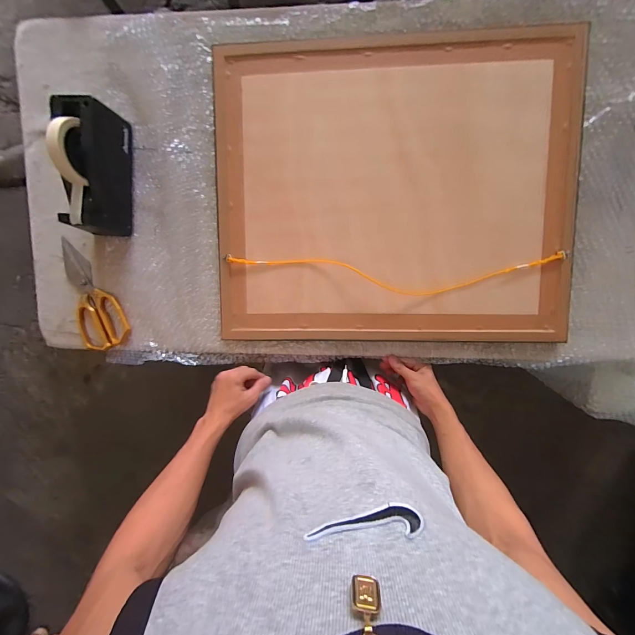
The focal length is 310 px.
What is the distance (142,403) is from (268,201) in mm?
1556

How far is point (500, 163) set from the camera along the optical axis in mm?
512

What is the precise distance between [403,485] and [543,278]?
465 millimetres

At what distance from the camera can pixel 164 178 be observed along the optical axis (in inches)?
21.79

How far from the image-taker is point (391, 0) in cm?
50.0

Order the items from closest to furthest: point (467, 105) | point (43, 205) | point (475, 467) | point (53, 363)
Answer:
point (475, 467) → point (467, 105) → point (43, 205) → point (53, 363)

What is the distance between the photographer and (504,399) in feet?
5.051

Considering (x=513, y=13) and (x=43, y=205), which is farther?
(x=43, y=205)

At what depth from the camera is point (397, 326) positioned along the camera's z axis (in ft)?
1.823

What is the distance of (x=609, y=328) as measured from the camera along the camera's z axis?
0.538 m

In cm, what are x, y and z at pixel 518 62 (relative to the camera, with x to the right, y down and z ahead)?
(32.2, -40.8, 49.5)

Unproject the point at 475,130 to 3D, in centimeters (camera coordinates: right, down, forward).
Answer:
(25.8, -30.5, 50.4)

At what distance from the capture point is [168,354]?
58.5 cm

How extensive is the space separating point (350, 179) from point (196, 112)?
30.9 centimetres

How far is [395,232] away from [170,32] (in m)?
0.517

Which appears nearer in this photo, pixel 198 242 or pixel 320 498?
pixel 320 498

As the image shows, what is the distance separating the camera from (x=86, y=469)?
1617 mm

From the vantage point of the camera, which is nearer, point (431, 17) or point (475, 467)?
point (475, 467)

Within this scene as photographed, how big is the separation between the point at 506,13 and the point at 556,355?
57.5 centimetres

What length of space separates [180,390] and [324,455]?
5.543ft

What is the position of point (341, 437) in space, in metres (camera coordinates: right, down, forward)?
(0.024, 0.122, 0.313)

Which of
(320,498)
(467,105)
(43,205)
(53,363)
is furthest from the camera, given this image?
(53,363)

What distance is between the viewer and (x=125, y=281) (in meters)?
0.594
